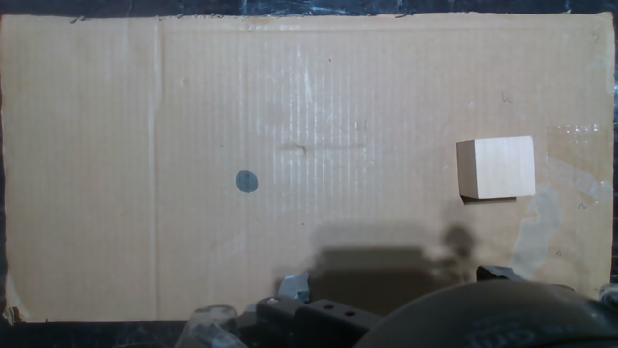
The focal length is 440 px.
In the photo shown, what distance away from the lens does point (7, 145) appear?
41.6 centimetres

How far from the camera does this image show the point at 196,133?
41.7cm

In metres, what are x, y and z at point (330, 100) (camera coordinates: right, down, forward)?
(0.015, -0.073, 0.417)

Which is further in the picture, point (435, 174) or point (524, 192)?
point (435, 174)

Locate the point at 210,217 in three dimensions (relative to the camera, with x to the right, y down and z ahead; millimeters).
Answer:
(-100, 39, 418)

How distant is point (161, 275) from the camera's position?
0.419m

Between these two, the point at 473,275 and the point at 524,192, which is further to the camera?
the point at 473,275

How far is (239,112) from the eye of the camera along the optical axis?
417 millimetres

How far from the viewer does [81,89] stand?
0.415 metres

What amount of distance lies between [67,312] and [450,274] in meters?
0.369

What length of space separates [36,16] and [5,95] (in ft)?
0.262

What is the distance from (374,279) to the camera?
16.48 inches

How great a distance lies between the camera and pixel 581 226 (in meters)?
0.419

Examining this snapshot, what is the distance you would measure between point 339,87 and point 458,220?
0.170 m

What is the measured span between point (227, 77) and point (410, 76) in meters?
0.175

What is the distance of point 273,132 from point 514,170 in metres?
0.215

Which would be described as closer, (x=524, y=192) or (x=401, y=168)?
(x=524, y=192)

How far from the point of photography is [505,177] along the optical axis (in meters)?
0.369

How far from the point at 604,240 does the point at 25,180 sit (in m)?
0.555

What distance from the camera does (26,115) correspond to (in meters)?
0.416

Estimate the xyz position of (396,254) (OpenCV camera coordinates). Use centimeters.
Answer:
(7.7, 7.4, 41.8)
